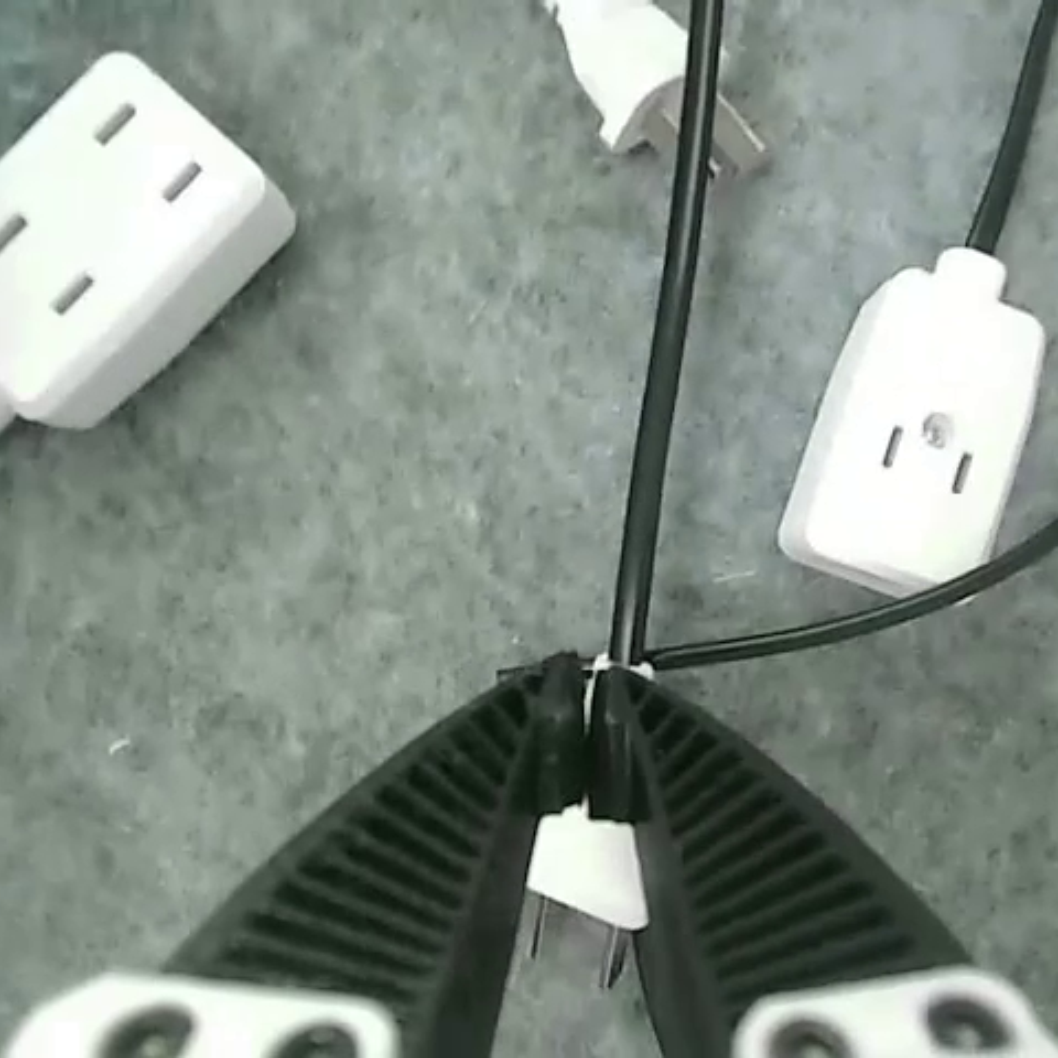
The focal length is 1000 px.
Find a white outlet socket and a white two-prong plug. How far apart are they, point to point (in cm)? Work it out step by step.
White outlet socket: pixel (913, 452), depth ≈ 15.5 cm
White two-prong plug: pixel (587, 867), depth ≈ 13.7 cm
Gap in the image plane ≈ 7.6 cm
Depth gap = 15.5 − 13.7 = 1.8 cm
Distance = √(gap in the image plane² + depth gap²) = √(7.6² + 1.8²) = 7.8 cm
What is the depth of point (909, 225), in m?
0.18
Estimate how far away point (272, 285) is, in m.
0.17
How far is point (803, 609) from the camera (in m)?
0.17
